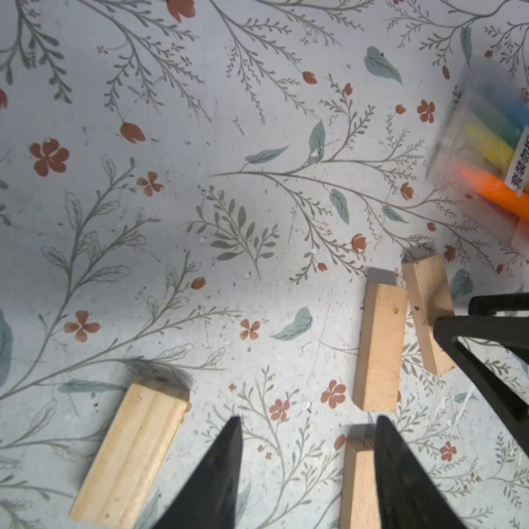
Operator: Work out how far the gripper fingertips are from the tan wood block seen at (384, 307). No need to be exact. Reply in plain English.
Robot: The separation between the fingertips and the tan wood block seen at (384, 307) measures 0.11 m.
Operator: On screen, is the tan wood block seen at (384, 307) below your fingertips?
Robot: No.
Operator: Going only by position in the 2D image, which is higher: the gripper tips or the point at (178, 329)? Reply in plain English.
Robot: In the 2D image, the point at (178, 329) appears higher than the gripper tips.
